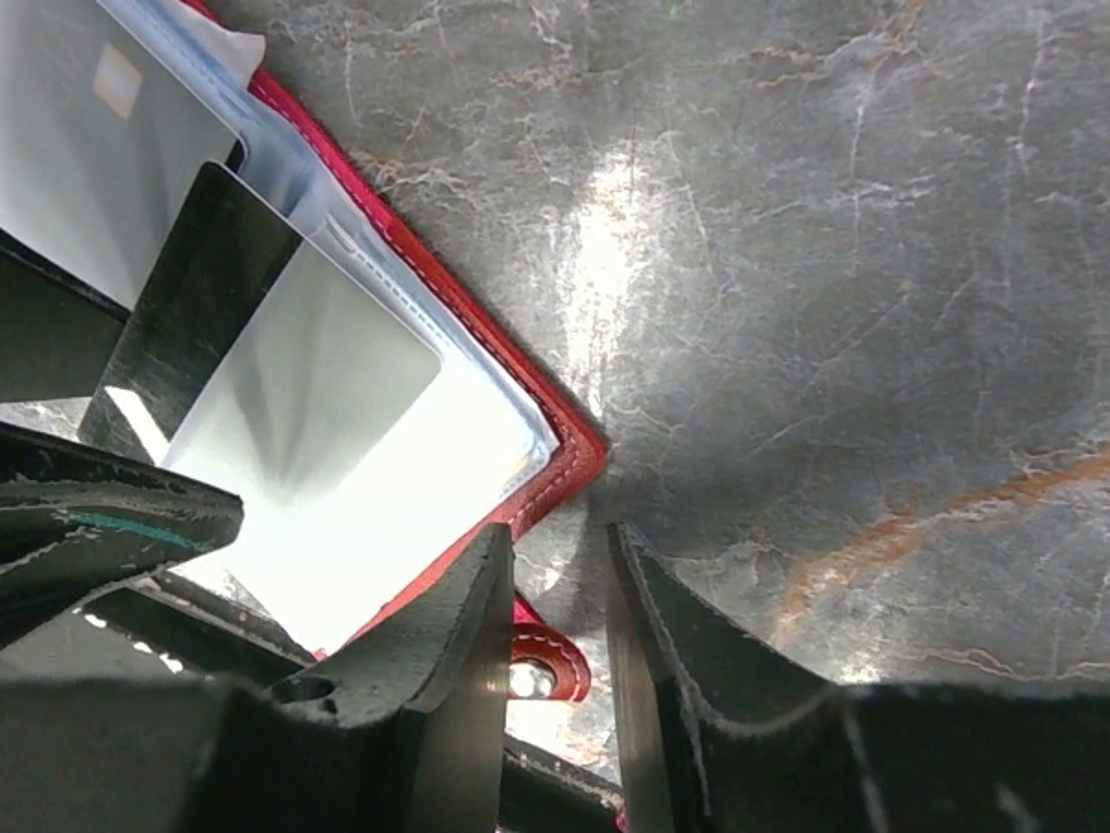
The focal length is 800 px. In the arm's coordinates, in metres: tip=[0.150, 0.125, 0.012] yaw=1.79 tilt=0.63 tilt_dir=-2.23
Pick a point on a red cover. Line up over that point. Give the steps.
Red cover: pixel (579, 460)
Where the gripper would land: (577, 520)
Error right in the image ≈ 0.001 m
Error up in the image ≈ 0.014 m
Image right, in the arm's axes = (cos(yaw), sin(yaw)) = (cos(1.79), sin(1.79)) = (-0.217, 0.976)
Image up, in the arm's axes = (-sin(yaw), cos(yaw)) = (-0.976, -0.217)
Move = error right × image right + error up × image up = 0.001 × (-0.217, 0.976) + 0.014 × (-0.976, -0.217) = (-0.014, -0.002) m
New position = tip + move = (0.150, 0.125) + (-0.014, -0.002) = (0.136, 0.123) m
Distance to move = √((-0.014)² + (-0.002)²) = 0.014 m
Lined up already (within 0.02 m)? 0.014 < 0.02, so yes
